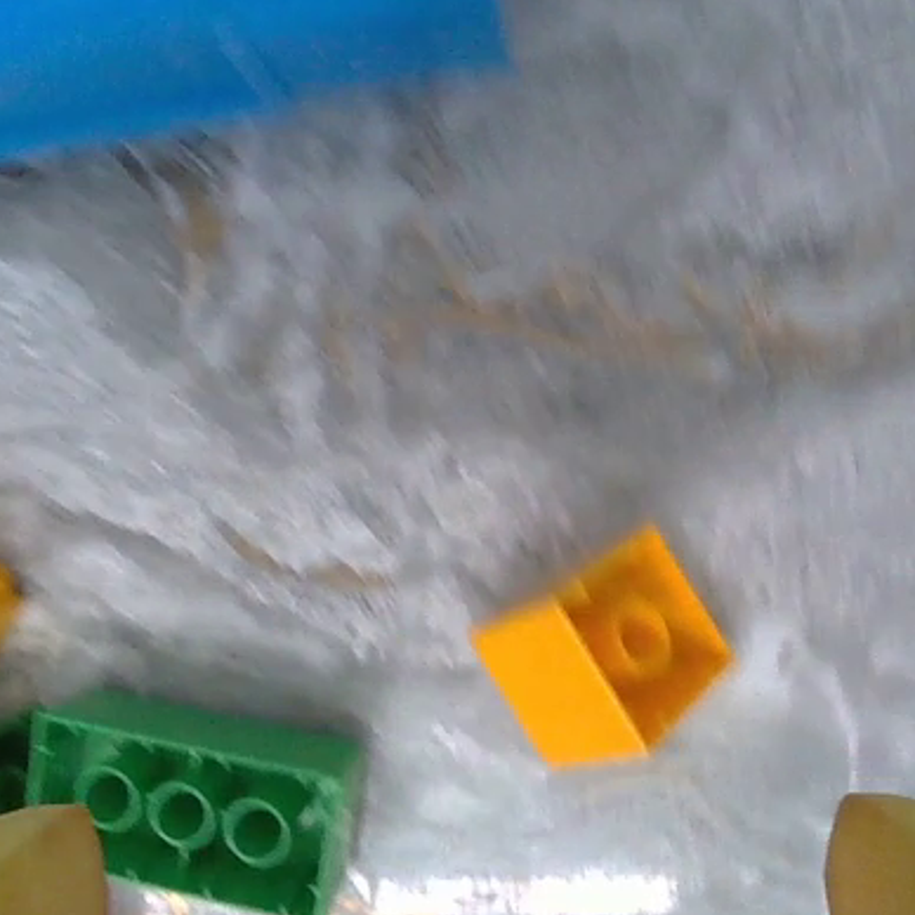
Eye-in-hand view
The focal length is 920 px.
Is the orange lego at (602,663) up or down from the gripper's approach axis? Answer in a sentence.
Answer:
To aim directly at the orange lego at (602,663), the end effector must shift, in its own frame, down.
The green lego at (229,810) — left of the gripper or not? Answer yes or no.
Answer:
yes
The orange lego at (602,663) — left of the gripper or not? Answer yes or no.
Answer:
no
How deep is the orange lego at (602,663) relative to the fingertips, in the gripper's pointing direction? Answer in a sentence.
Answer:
The gripper's remaining advance to be level with the orange lego at (602,663) is 6.8 centimeters.
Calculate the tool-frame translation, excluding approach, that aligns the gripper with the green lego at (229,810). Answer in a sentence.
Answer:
To center the green lego at (229,810) on the tool axis, the gripper moves 4.6 centimeters left and 6.2 centimeters down.
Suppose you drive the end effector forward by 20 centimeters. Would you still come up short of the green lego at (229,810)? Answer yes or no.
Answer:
no
